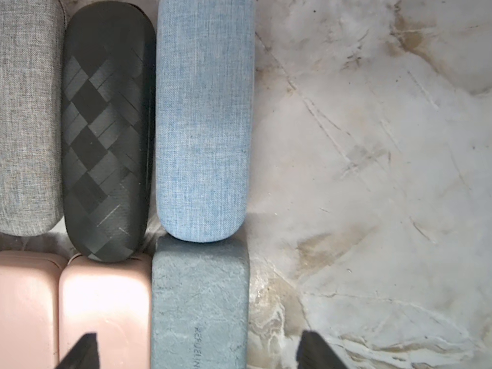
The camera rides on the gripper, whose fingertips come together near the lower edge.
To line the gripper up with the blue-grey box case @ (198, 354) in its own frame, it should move 0.3 cm to the left and 11.6 cm down.
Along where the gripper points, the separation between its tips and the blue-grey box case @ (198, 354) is 8.1 cm.
